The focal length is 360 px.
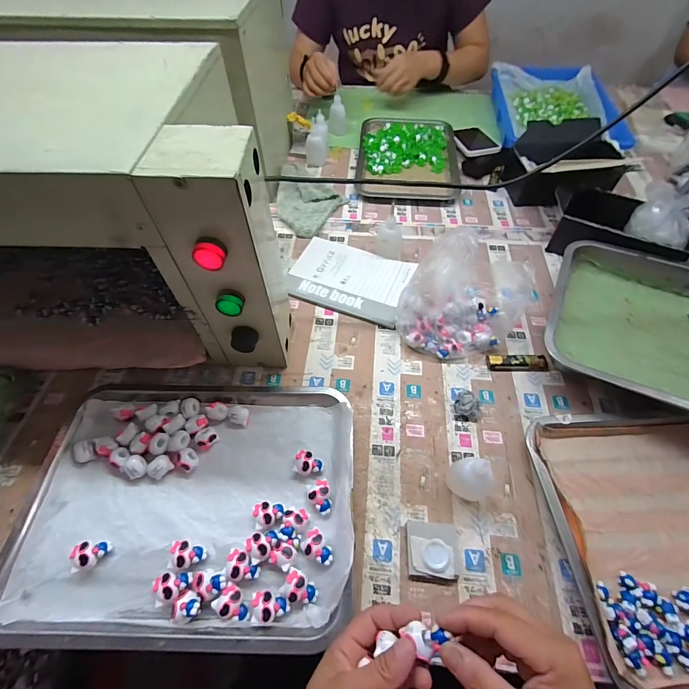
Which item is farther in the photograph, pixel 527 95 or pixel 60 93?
pixel 527 95

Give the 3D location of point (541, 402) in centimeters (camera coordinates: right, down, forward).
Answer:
(25.8, 7.7, 46.8)

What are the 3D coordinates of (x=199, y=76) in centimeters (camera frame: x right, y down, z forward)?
(-15.3, -28.3, 37.5)

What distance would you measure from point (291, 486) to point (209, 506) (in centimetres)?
9.0

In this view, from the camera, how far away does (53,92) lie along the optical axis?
350 millimetres

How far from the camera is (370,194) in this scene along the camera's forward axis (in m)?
0.708

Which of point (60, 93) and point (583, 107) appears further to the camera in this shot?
point (583, 107)

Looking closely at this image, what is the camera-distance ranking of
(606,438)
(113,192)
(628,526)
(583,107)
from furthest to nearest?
1. (583,107)
2. (606,438)
3. (628,526)
4. (113,192)

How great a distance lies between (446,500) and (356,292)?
1.057 ft

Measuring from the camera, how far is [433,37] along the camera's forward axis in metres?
0.908

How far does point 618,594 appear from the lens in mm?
342

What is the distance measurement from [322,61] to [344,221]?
1.322 feet

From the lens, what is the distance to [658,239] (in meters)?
0.510

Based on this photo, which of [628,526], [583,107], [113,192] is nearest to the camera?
[113,192]

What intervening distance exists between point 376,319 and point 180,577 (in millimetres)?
384

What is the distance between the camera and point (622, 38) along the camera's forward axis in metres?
1.512

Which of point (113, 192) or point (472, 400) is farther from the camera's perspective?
point (472, 400)

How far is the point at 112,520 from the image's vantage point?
0.387m

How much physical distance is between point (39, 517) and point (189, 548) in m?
0.176

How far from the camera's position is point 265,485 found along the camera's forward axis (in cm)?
40.4

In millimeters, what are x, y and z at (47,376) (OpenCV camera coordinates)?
(-403, 43, 483)

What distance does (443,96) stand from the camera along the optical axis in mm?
938

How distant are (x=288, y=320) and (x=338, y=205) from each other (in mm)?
304
